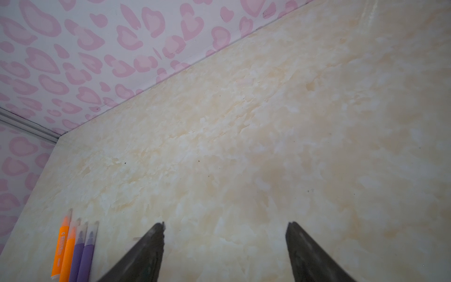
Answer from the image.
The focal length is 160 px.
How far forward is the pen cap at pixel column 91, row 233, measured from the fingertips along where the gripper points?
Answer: 148 mm
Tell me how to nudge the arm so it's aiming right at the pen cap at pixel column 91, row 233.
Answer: left by 276 mm, then down by 217 mm
